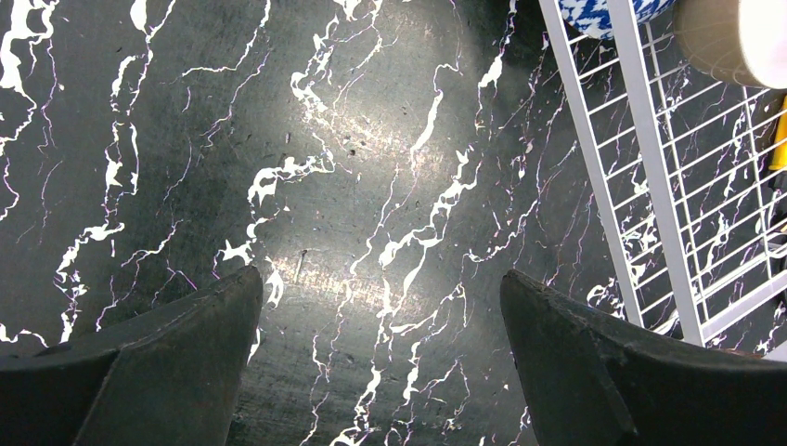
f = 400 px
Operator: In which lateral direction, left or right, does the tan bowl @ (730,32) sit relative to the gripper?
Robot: right
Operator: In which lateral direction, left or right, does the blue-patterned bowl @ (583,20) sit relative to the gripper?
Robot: right
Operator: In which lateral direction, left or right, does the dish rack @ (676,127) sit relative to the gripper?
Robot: right
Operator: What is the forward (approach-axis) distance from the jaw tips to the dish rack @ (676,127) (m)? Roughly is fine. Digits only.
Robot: 0.23
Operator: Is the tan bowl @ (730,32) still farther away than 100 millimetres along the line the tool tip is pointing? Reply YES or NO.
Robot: YES
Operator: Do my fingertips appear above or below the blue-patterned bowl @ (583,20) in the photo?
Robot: below
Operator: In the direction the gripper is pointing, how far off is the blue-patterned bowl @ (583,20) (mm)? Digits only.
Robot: 198
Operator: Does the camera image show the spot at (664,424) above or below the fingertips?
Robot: below
